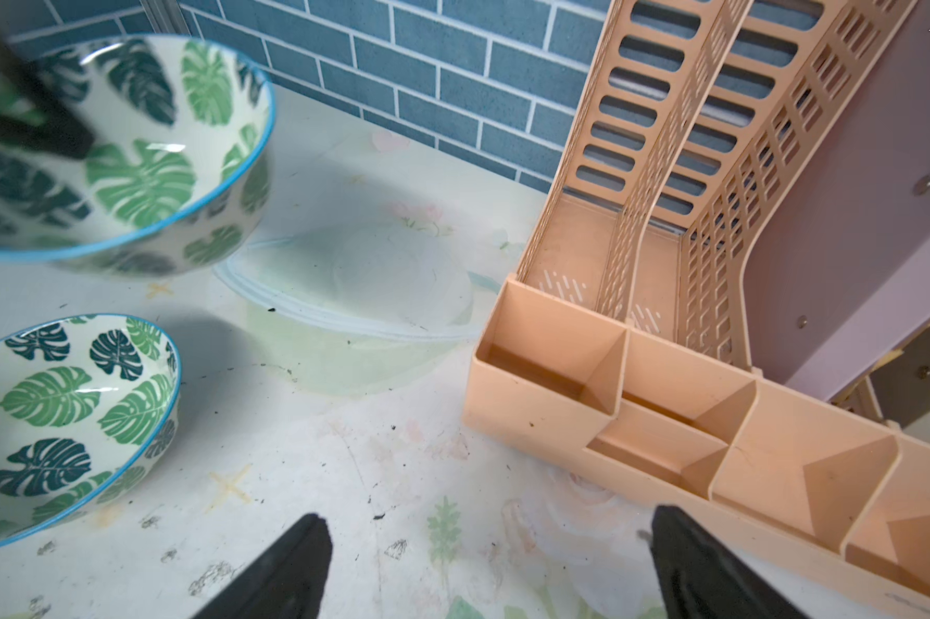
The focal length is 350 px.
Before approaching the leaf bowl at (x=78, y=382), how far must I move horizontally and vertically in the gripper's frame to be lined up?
25.6 cm to the left, then 4.2 cm down

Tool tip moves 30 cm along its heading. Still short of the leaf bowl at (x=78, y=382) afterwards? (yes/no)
no

